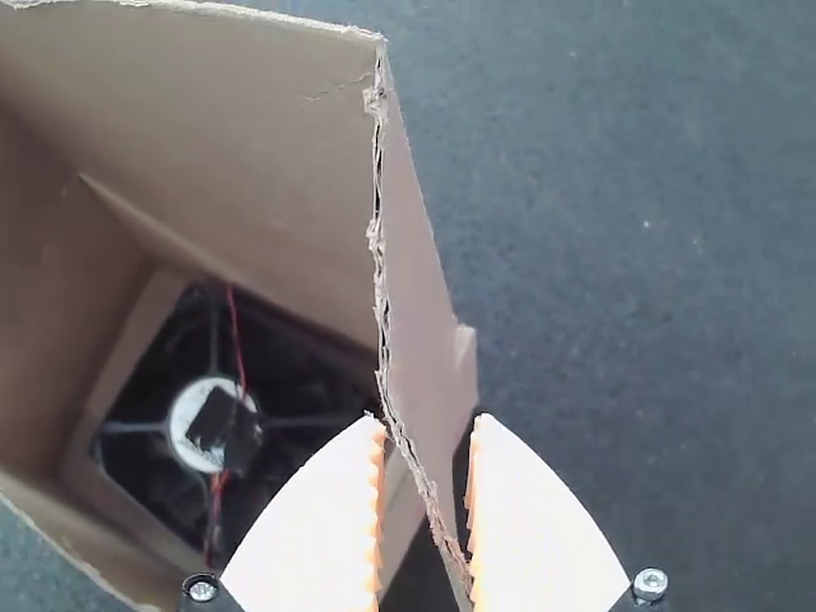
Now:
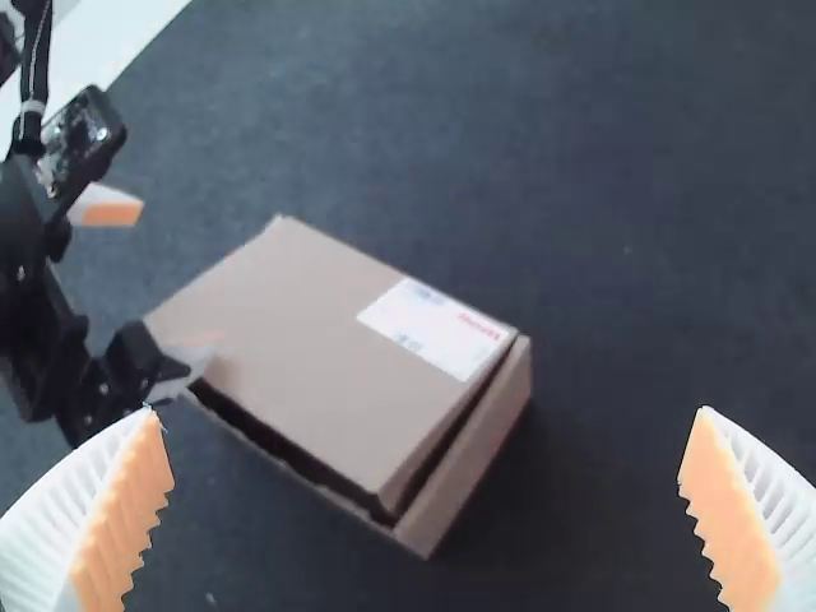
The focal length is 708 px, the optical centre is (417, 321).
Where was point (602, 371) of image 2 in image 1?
[601, 418]
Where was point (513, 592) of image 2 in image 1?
out of view
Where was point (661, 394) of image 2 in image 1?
[689, 458]
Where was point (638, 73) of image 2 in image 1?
out of view
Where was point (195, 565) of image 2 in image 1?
out of view
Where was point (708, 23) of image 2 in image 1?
out of view
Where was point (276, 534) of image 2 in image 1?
out of view
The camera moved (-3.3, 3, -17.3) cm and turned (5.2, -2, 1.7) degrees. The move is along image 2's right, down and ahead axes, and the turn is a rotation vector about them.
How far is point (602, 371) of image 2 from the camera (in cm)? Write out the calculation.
Match in image 1: (601, 418)
Lens distortion: small
Corrected for the turn = (601, 418) rotated by (-5.2, 2, -1.7) degrees = (635, 480)
Disparity in y = 480 − 371 = 109 px
Pixels from centre = 480 − 321 = 159 px
Depth = (focal length × move down − pixels from centre × move ahead) ÷ disparity = (708 × 3 − 159 × (-17.3)) ÷ 109 = (2124 − (-2750.7)) ÷ 109 = 4874.7 ÷ 109 = 44.7 cm
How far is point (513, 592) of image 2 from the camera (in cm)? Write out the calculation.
Match in image 1: out of view, so can't triangulate
Depth ≈ 39.0 cm
